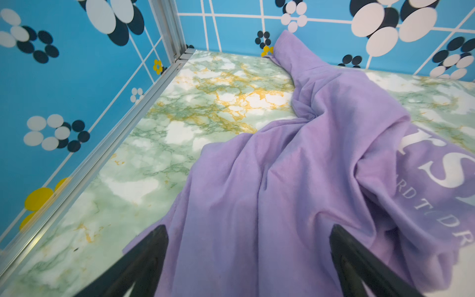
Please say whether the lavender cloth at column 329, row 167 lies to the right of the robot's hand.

yes

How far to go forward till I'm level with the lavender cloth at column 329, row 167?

0.073 metres along the approach axis.

